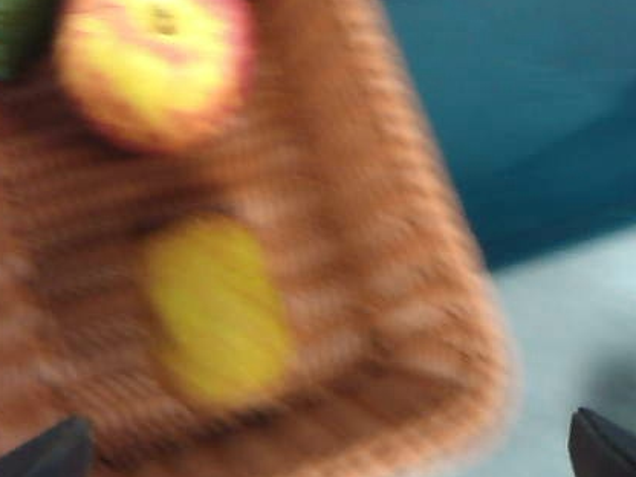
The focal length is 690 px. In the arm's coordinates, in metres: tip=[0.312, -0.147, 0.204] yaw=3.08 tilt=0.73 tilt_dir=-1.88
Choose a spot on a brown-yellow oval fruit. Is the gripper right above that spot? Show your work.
Brown-yellow oval fruit: at (223, 340)
Going straight down, the gripper lands at: (260, 471)
Offset right in the image ≈ -0.014 m
Offset up in the image ≈ 0.044 m
Image right, in the arm's axes = (cos(yaw), sin(yaw)) = (cos(3.08), sin(3.08)) = (-0.998, 0.062)
Image up, in the arm's axes = (-sin(yaw), cos(yaw)) = (-0.062, -0.998)
Move = offset right × image right + offset up × image up = -0.014 × (-0.998, 0.062) + 0.044 × (-0.062, -0.998) = (0.011, -0.045) m
Target = tip + move = (0.312, -0.147) + (0.011, -0.045) = (0.323, -0.192) m
Distance to move = √(0.011² + (-0.045)²) = 0.046 m
Lined up (within 0.02 m)? 0.046 ≥ 0.02, so no
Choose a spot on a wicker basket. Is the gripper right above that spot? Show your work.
Wicker basket: at (6, 217)
Going straight down, the gripper lands at: (260, 471)
Offset right in the image ≈ -0.099 m
Offset up in the image ≈ 0.099 m
Image right, in the arm's axes = (cos(yaw), sin(yaw)) = (cos(3.08), sin(3.08)) = (-0.998, 0.062)
Image up, in the arm's axes = (-sin(yaw), cos(yaw)) = (-0.062, -0.998)
Move = offset right × image right + offset up × image up = -0.099 × (-0.998, 0.062) + 0.099 × (-0.062, -0.998) = (0.093, -0.105) m
Target = tip + move = (0.312, -0.147) + (0.093, -0.105) = (0.405, -0.252) m
Distance to move = √(0.093² + (-0.105)²) = 0.140 m
Lined up (within 0.02 m)? 0.140 ≥ 0.02, so no
